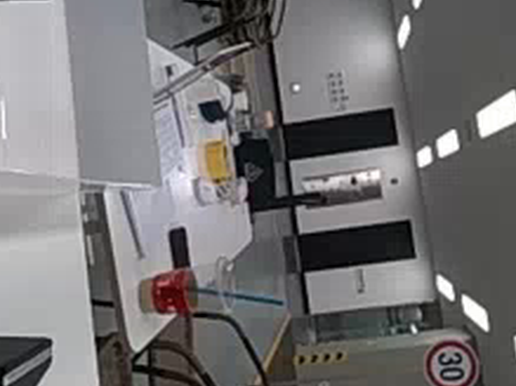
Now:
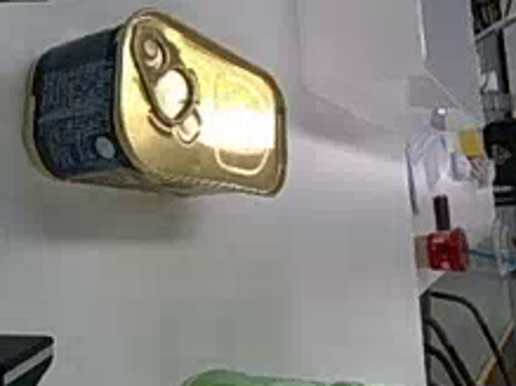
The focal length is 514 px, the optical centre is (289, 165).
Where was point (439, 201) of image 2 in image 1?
[176, 234]
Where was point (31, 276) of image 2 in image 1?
out of view
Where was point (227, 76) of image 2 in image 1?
out of view
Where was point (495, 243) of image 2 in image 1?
[220, 282]
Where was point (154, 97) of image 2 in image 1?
out of view
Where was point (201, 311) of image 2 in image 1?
out of view
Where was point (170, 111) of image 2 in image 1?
out of view
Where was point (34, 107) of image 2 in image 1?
out of view
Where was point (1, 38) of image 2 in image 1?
out of view
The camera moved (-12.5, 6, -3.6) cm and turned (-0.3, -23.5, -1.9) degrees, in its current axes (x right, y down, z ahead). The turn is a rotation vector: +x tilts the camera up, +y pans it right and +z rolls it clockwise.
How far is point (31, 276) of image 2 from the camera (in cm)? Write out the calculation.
Match in image 1: out of view, so can't triangulate
Depth ≈ 17.1 cm
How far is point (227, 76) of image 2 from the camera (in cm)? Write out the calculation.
Match in image 1: out of view, so can't triangulate
Depth ≈ 20.2 cm
